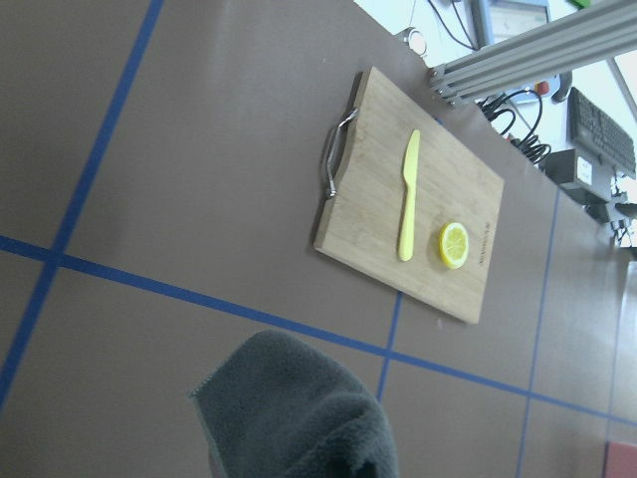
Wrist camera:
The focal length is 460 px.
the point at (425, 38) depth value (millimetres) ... 831
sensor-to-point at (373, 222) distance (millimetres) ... 559
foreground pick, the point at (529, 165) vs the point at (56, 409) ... point at (56, 409)
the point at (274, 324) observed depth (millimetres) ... 482
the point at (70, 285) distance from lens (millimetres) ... 362
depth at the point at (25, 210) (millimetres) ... 345
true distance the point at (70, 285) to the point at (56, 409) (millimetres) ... 95
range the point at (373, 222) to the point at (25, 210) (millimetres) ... 357
